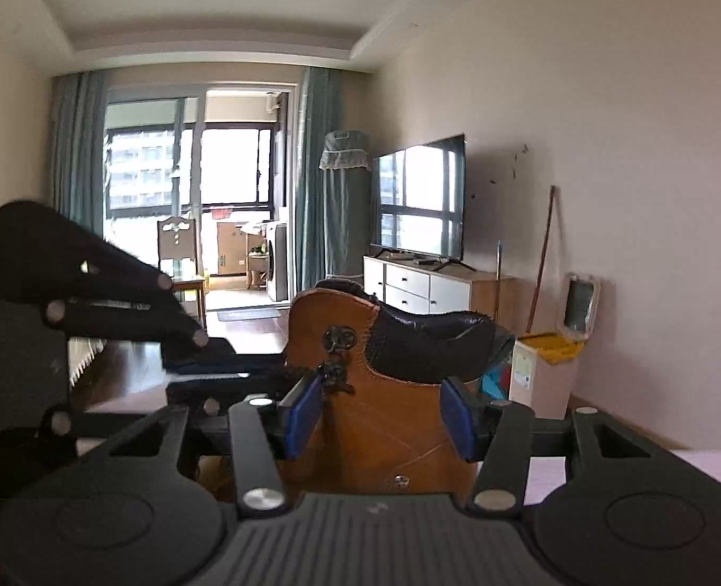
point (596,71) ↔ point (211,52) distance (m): 3.3
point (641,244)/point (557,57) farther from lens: point (557,57)
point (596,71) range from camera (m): 1.5
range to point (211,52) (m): 3.1
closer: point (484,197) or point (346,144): point (484,197)
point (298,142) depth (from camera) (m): 4.0
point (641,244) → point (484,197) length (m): 1.1
